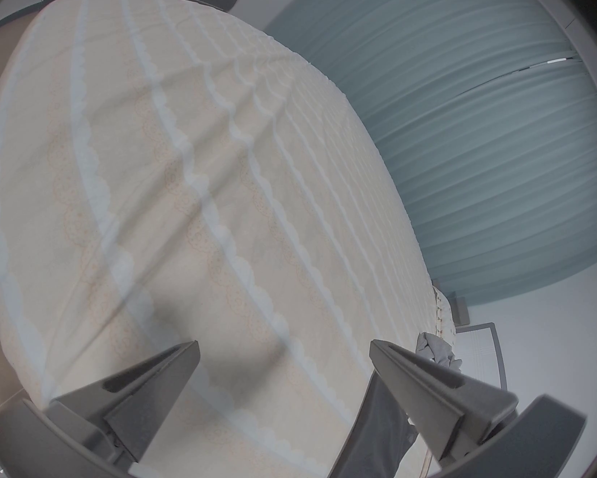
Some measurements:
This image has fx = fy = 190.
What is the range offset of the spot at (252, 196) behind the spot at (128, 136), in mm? 78 millimetres
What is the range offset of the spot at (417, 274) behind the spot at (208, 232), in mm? 664 millimetres
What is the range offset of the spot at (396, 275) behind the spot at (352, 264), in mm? 193 millimetres
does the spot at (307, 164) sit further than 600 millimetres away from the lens No
